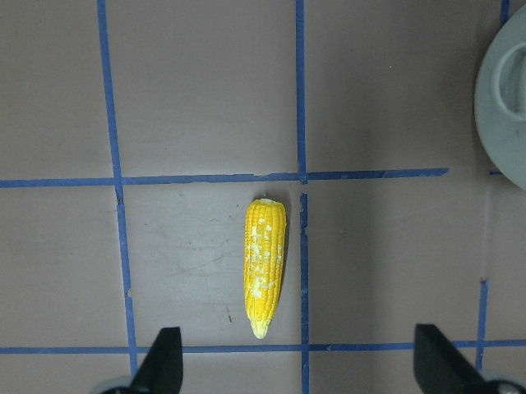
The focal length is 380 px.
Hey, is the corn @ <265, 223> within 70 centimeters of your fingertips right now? Yes
